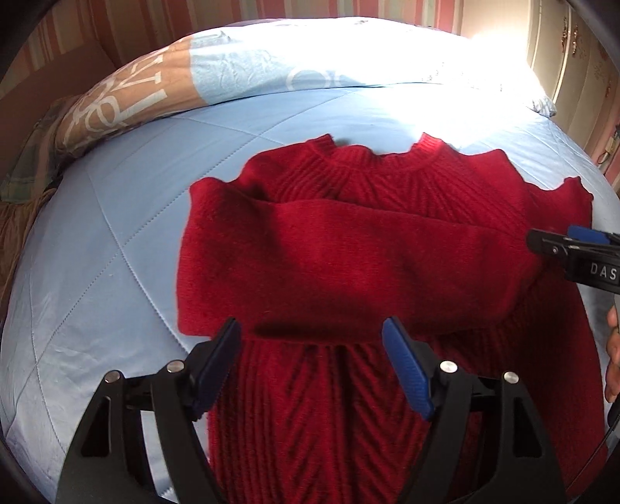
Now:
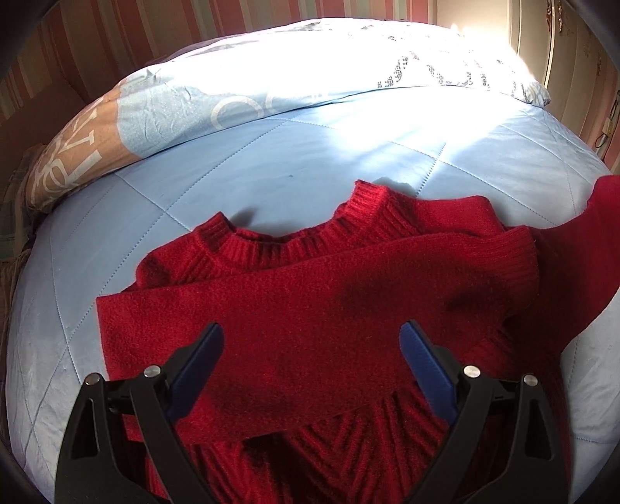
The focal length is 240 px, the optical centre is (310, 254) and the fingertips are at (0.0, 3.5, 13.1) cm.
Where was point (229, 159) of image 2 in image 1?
[312, 109]
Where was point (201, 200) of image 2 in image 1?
[296, 130]
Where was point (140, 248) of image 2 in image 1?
[233, 157]
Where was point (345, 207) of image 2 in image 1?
[418, 144]
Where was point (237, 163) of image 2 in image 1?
[321, 112]
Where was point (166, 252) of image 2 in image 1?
[278, 153]
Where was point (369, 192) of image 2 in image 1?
[432, 139]
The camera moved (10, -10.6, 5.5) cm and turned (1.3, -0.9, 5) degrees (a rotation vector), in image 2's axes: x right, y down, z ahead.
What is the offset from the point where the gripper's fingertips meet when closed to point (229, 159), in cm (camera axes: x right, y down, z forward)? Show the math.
Same point in image 1: (312, 109)
Lens distortion: too large to triangulate
Estimated depth ≈ 30.5 cm
Right of the camera ≈ -11.4 cm
Down from the camera ≈ -13.4 cm
Offset = (right, down, depth) - fingertips = (-11.4, -13.4, 30.5) - (0.0, 3.5, 13.1) = (-11.4, -16.9, 17.4) cm
Would the fingertips close on that exact spot? no
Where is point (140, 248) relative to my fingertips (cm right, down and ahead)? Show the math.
Same point in image 1: (233, 157)
Lens distortion: too large to triangulate
Estimated depth ≈ 24.1 cm
Right of the camera ≈ -21.0 cm
Down from the camera ≈ -0.8 cm
Offset = (right, down, depth) - fingertips = (-21.0, -0.8, 24.1) - (0.0, 3.5, 13.1) = (-21.0, -4.3, 11.0) cm
Would the fingertips close on that exact spot? no
